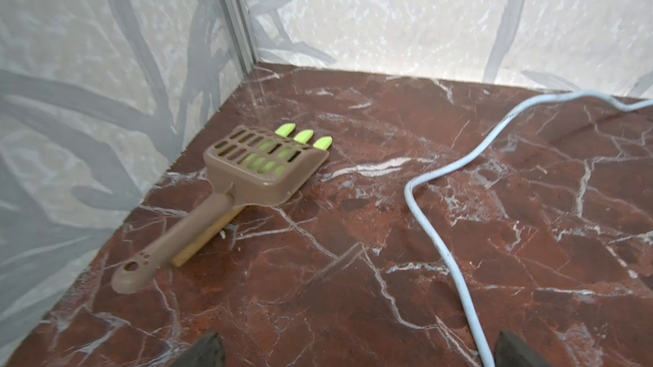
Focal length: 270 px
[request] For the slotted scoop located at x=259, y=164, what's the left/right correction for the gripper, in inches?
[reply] Just about 3.4 inches to the left.
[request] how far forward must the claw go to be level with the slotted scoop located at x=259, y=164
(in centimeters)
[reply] The slotted scoop located at x=259, y=164 is 15.9 centimeters ahead.
